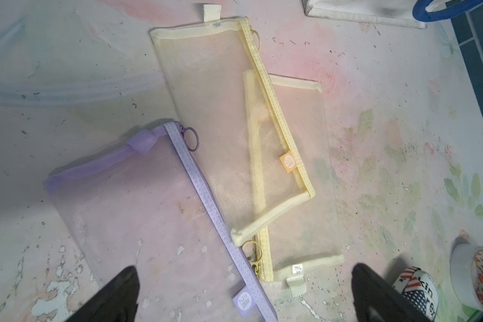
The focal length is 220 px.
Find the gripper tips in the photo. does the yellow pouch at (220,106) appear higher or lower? The yellow pouch at (220,106) is higher in the photo.
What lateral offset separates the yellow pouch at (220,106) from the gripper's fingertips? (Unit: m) 0.029 meters left or so.
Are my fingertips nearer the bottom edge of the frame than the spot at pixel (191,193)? Yes.
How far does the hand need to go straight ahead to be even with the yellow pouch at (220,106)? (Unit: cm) 17.9 centimeters forward.
